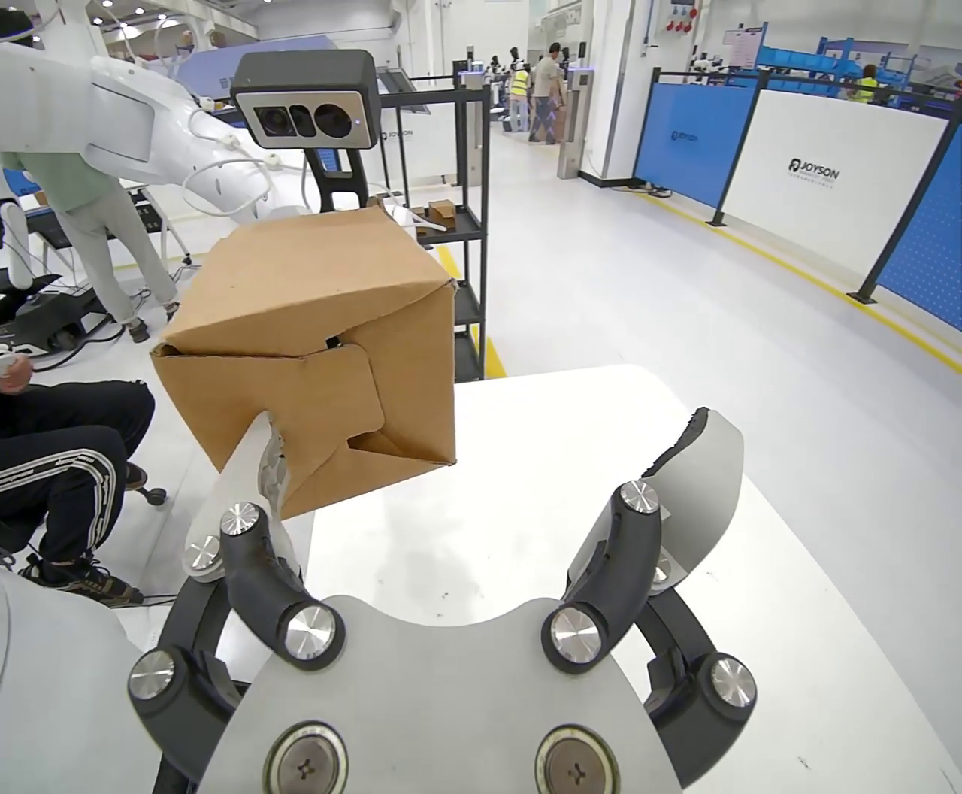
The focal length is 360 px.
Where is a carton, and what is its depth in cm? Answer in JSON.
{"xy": [316, 321], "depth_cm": 11.9}
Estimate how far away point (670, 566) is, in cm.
7.7
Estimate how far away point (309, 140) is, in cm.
18.4
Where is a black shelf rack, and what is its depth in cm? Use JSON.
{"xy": [469, 230], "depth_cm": 115.8}
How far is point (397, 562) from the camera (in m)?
0.43
